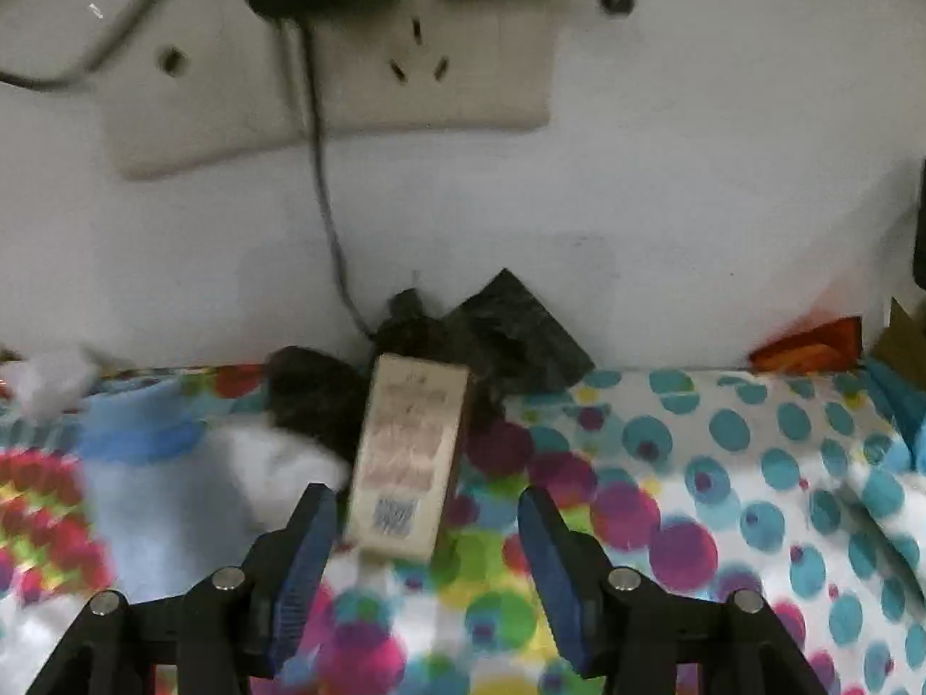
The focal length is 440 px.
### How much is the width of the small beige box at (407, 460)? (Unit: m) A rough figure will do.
Approximately 0.03 m

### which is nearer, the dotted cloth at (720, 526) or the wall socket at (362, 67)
The wall socket

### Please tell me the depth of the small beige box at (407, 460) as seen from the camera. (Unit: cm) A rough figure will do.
Approximately 13 cm

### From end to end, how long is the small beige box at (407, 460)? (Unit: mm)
Approximately 62 mm

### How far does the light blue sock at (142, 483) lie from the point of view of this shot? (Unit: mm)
Approximately 100 mm

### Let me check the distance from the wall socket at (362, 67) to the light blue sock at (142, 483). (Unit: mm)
Approximately 140 mm

